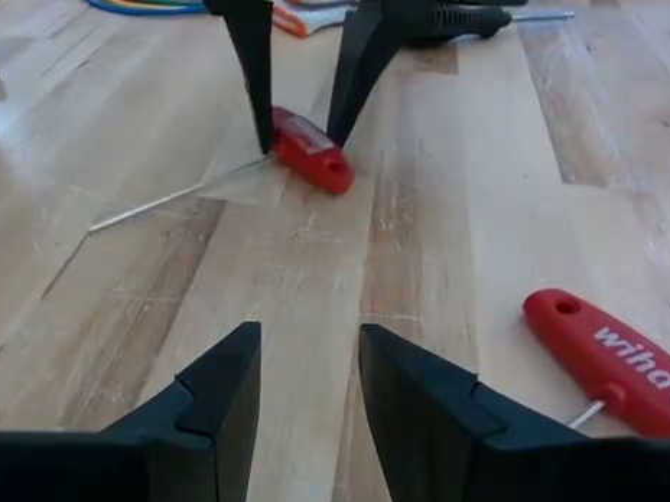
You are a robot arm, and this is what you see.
Drag the slim red tool handle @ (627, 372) horizontally toward the nearest side edge of the frame. Which of its sides is at the back, left or right?
=> left
Which half of the picture would contain the slim red tool handle, left or right, after a flip that keeps the left and right edges where they are?
=> right
